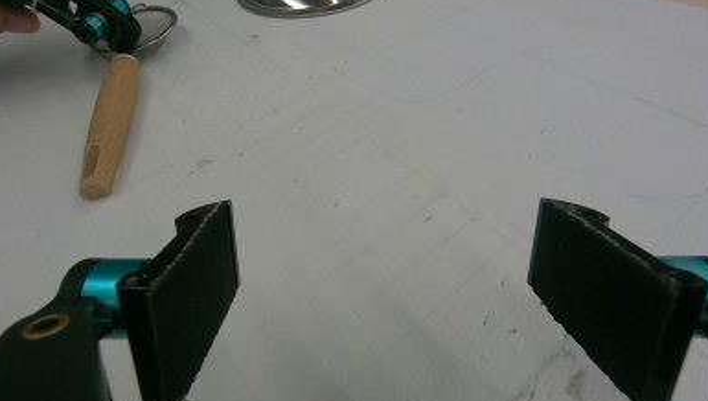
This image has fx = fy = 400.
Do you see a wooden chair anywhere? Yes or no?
No
